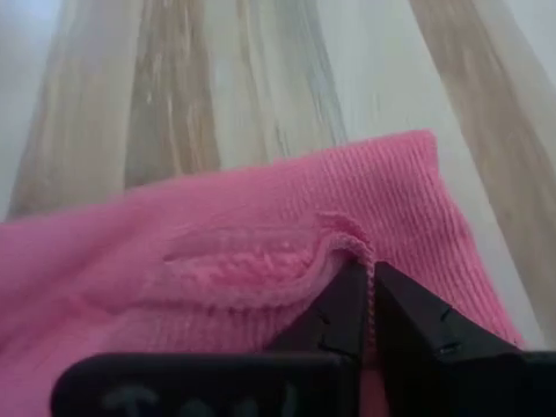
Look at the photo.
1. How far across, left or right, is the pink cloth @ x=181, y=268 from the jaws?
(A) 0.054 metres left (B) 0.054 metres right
(A)
